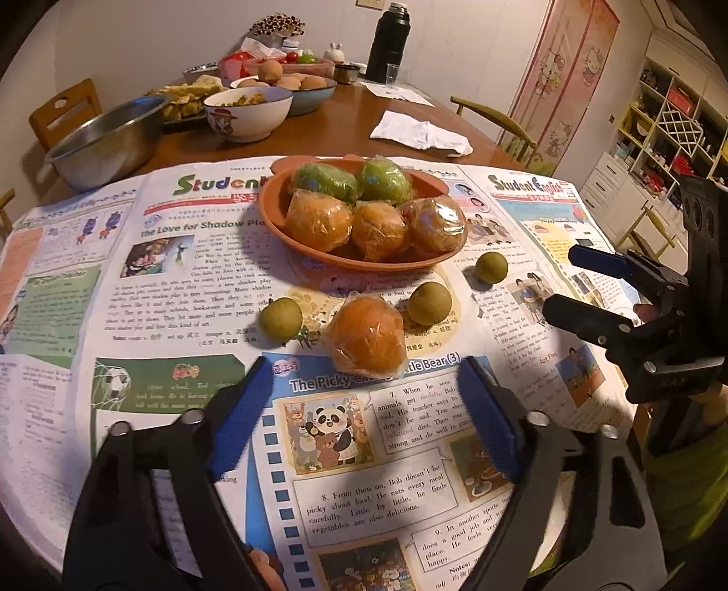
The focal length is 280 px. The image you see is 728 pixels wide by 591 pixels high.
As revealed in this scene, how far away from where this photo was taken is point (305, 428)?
0.395 feet

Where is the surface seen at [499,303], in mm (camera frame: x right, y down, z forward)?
(104, 10, 196)

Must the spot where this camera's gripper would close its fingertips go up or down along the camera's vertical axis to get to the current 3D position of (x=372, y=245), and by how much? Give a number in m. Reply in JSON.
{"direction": "up", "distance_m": 0.063}

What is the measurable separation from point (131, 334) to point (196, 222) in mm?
102

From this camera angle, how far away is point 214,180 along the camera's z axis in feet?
0.717

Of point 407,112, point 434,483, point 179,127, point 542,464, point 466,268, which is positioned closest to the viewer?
point 542,464

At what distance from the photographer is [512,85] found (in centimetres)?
113.2

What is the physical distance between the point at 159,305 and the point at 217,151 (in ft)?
0.735

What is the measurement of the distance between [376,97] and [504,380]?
64.0 centimetres

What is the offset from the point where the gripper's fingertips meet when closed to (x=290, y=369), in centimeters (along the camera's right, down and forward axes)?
(-3.8, 0.6, 0.7)

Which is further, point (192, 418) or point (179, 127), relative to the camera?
point (179, 127)

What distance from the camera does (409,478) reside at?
11.2 centimetres

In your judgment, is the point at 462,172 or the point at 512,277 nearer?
the point at 512,277

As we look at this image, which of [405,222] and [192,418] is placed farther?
[405,222]

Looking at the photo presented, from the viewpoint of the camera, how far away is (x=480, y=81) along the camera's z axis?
3.586 ft

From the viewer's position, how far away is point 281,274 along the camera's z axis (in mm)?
173

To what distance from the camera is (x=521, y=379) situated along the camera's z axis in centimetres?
15.7

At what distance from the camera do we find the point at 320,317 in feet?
0.531

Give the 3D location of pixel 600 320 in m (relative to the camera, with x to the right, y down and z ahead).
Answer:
(0.119, 0.015, 0.102)

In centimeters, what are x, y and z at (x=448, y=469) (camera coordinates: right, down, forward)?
(4.3, 9.1, 11.6)

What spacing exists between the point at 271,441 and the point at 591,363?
0.247 meters

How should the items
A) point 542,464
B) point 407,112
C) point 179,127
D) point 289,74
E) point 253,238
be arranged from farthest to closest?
1. point 407,112
2. point 289,74
3. point 179,127
4. point 253,238
5. point 542,464

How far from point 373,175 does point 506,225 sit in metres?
0.163

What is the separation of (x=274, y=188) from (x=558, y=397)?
0.853 feet

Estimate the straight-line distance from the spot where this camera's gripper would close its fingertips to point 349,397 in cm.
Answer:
2.1

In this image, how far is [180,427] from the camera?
60 mm

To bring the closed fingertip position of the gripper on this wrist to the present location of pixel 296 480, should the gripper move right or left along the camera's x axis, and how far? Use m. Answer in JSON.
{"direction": "left", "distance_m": 0.030}
